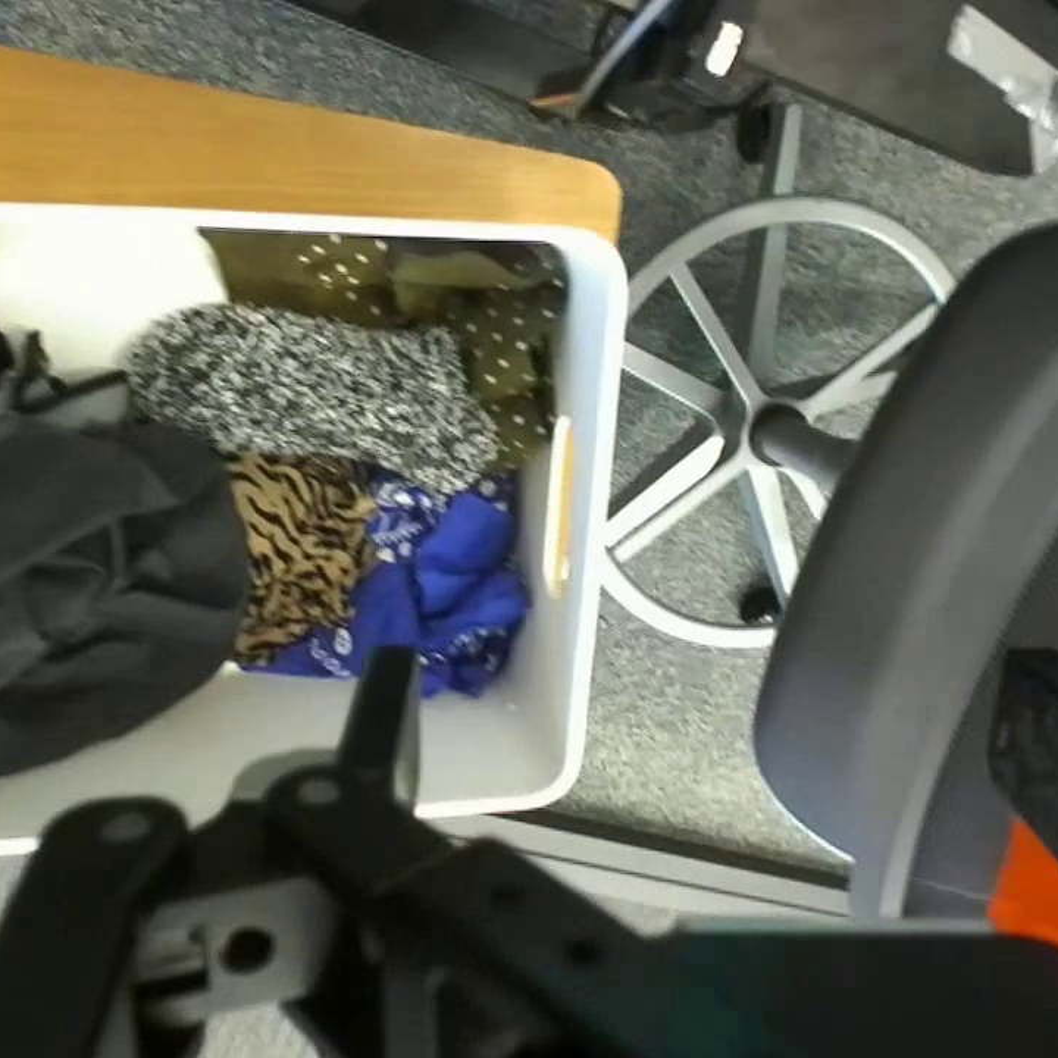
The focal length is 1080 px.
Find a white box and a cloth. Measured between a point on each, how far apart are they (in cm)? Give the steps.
White box: at (74, 269), depth: about 55.7 cm
Cloth: at (290, 384), depth: about 57.7 cm
Gap in the image plane: about 12.1 cm
Depth gap = 57.7 - 55.7 = 2.0 cm
Straight-line distance = sqrt(gap in the image plane^2 + depth gap^2) = sqrt(12.1^2 + 2.0^2) = 12.3 cm
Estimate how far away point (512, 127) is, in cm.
127.8
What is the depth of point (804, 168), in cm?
137.3
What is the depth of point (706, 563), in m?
1.497
